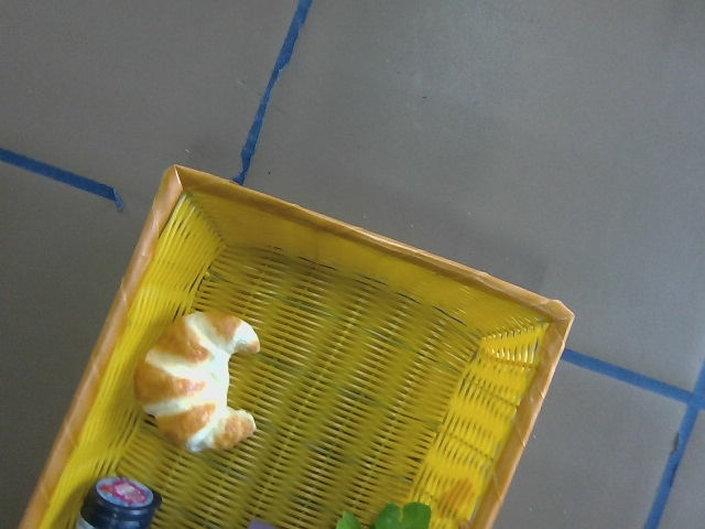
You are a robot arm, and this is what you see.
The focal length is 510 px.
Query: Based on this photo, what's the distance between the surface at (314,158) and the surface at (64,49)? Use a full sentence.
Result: The actual distance between the surface at (314,158) and the surface at (64,49) is close to 8.5 in.
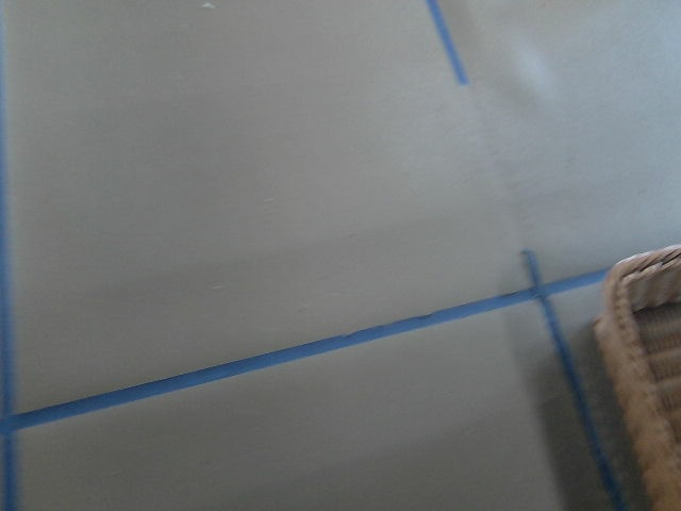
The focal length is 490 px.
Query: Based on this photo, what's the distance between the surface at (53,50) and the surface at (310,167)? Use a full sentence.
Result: The actual distance between the surface at (53,50) and the surface at (310,167) is close to 9.6 in.
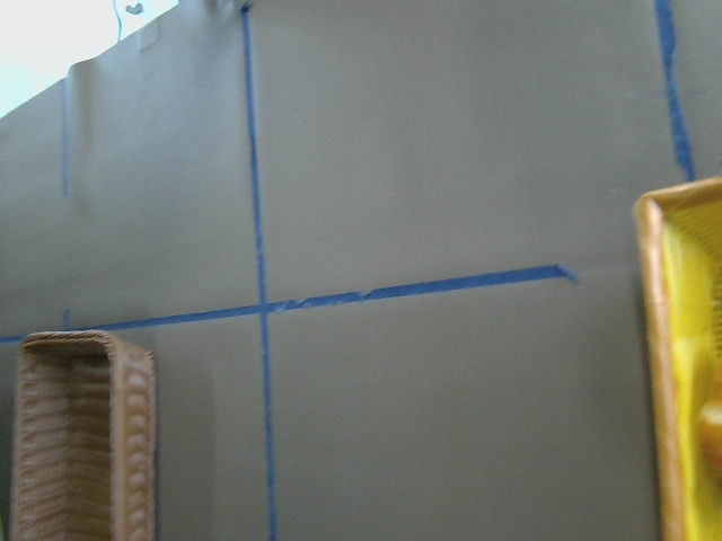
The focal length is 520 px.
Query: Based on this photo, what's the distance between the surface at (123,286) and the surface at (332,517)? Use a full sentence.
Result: The actual distance between the surface at (123,286) and the surface at (332,517) is close to 16.4 in.
